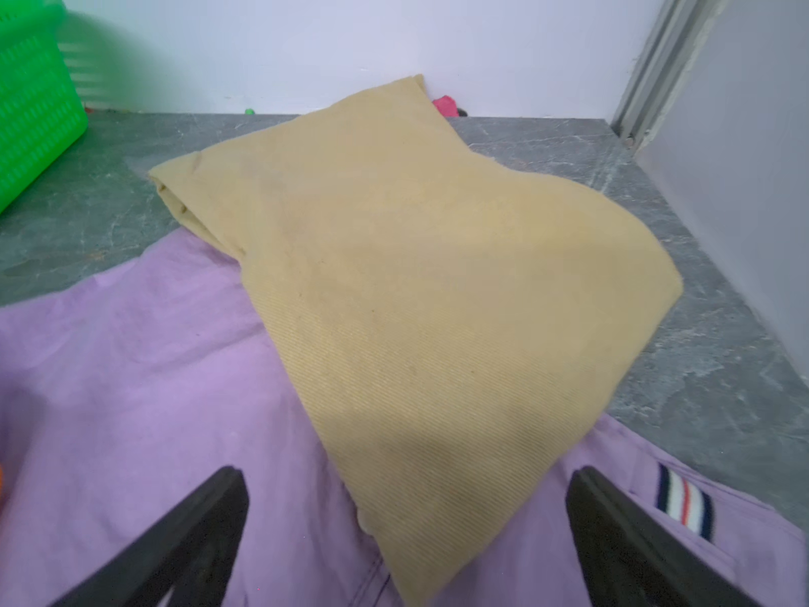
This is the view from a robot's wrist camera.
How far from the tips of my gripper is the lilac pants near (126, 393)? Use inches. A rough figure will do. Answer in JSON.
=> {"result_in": 6}
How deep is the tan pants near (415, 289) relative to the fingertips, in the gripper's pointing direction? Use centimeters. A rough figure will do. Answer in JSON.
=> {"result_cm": 11}
